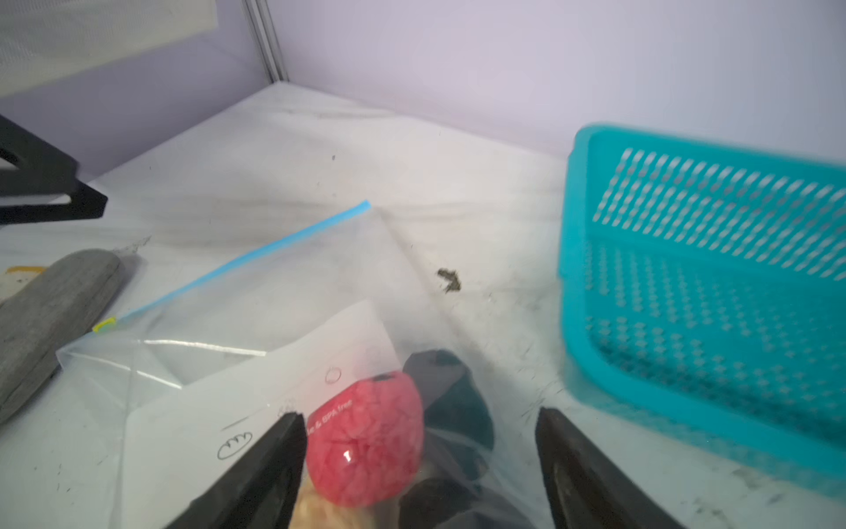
Q1. Relative to my gripper, is the teal basket at (703,270) on the left or the right?
A1. right

